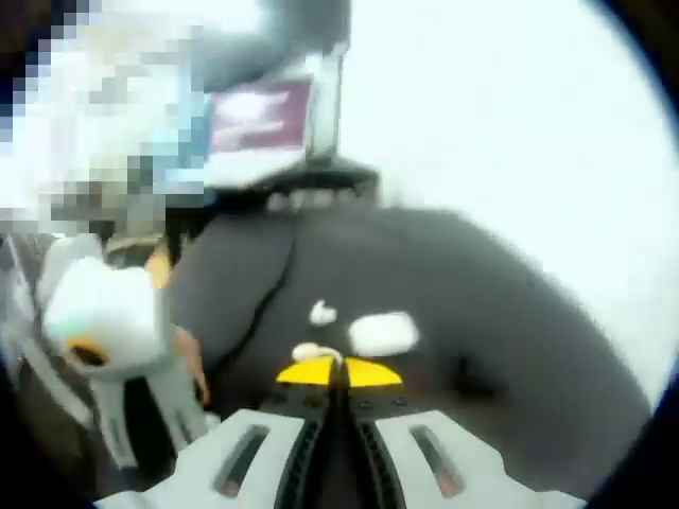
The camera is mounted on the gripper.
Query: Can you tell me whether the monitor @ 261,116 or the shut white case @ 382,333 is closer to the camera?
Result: shut white case
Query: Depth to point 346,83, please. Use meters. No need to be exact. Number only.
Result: 1.58
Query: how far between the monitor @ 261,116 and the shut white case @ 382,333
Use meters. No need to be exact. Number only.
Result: 0.66
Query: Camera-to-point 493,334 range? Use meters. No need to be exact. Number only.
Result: 0.22
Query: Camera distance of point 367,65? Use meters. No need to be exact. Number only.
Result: 1.09
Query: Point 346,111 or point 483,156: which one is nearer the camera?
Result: point 483,156
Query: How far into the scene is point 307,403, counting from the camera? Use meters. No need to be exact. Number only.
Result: 0.07
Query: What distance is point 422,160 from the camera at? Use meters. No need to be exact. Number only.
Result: 0.81
